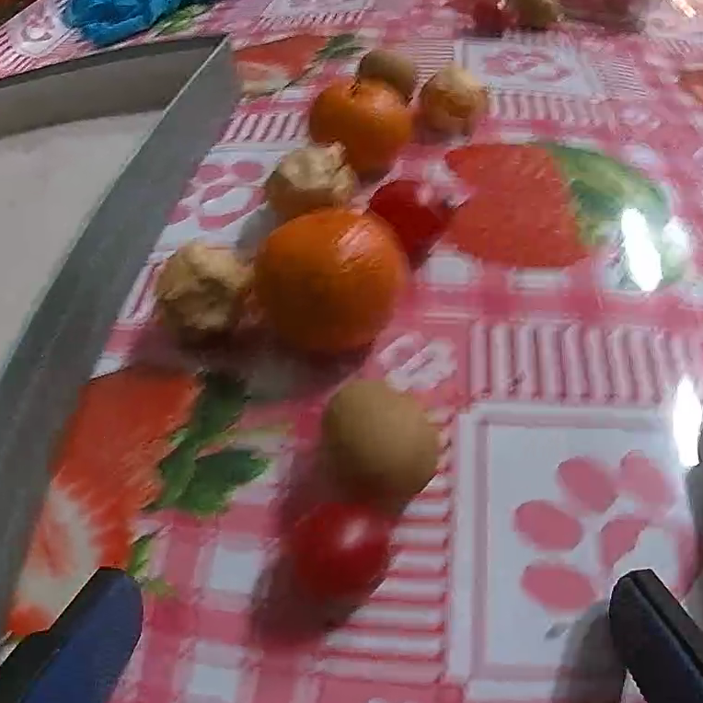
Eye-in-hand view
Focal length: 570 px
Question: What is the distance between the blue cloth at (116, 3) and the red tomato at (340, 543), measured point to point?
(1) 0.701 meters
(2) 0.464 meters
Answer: 2

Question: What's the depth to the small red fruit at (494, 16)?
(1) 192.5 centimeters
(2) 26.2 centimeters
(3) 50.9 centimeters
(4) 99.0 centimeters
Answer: 2

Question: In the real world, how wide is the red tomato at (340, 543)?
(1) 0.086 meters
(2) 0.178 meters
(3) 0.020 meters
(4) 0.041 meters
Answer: 3

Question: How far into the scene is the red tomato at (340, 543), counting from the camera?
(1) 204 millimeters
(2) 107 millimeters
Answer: 2

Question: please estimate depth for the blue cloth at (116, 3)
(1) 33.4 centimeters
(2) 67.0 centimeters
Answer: 1

